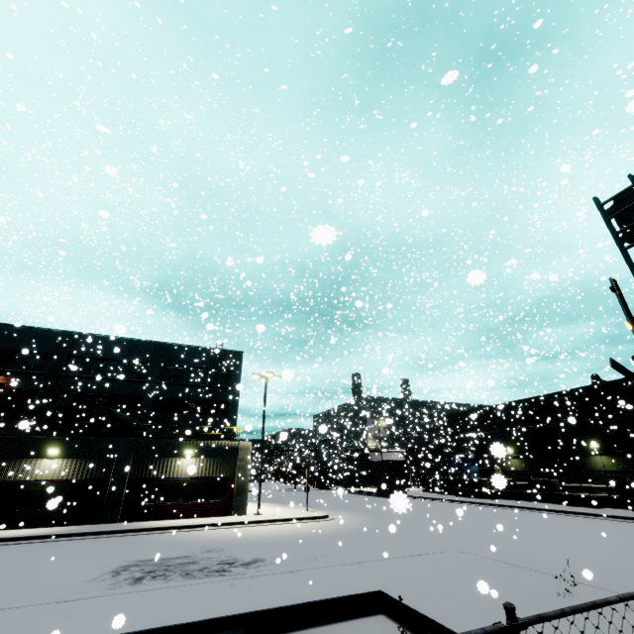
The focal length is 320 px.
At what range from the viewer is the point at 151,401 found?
3014 cm

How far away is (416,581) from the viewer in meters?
8.73

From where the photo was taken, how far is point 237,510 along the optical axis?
73.6 ft

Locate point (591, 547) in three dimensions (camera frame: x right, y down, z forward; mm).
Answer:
(11504, 9638, 13266)

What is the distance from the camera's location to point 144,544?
15.0 metres

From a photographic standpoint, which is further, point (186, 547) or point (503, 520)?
point (503, 520)

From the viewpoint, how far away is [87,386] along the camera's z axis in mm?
28875

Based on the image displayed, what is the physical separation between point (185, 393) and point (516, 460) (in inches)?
1359

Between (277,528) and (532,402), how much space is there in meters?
35.5

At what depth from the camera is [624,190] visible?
7.88m

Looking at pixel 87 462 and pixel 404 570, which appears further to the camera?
pixel 87 462

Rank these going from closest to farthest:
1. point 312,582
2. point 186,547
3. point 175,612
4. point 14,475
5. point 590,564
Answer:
point 175,612 → point 312,582 → point 590,564 → point 186,547 → point 14,475

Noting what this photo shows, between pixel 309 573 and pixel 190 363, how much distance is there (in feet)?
89.0

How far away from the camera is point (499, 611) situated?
6781 mm

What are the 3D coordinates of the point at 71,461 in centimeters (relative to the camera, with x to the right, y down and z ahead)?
(-1567, 921, 2027)

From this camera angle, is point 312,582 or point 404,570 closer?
point 312,582

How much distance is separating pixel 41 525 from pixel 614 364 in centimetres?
2801

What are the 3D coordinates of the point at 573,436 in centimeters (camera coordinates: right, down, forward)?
(2285, 1065, 2828)

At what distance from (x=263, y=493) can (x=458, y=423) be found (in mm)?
31990

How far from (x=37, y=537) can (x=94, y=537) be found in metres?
2.60

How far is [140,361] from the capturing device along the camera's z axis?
31.4 meters

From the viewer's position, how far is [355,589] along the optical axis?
320 inches

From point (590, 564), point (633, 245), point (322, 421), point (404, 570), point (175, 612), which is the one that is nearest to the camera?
point (175, 612)
